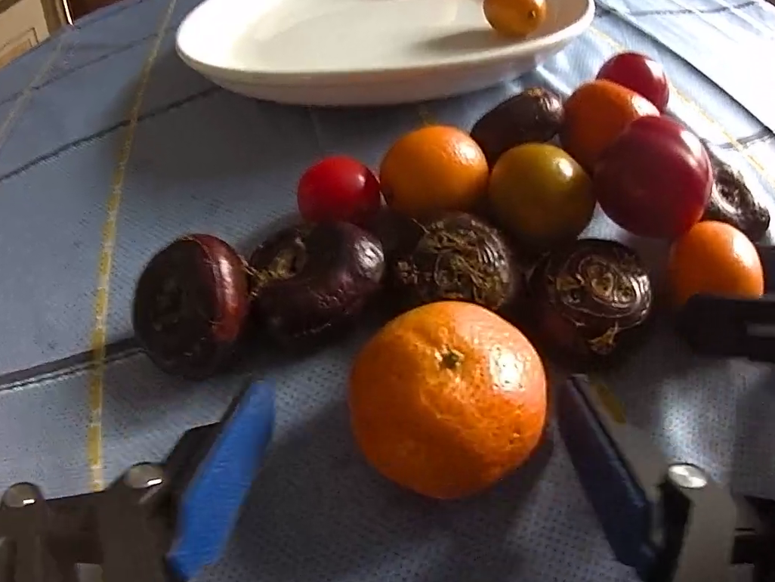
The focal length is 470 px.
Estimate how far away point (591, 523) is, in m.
0.101
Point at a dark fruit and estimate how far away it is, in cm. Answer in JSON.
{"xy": [192, 294], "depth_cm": 12.0}
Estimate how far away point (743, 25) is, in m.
0.309
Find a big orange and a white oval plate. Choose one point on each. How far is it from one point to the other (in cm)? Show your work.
Big orange: at (448, 389), depth ≈ 9.0 cm
White oval plate: at (338, 28), depth ≈ 27.6 cm
Difference across the image ≈ 18.9 cm
Depth difference = 27.6 - 9.0 = 18.6 cm
Distance = √(difference across the image² + depth difference²) = √(18.9² + 18.6²) = 26.5 cm
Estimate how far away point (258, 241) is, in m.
0.168
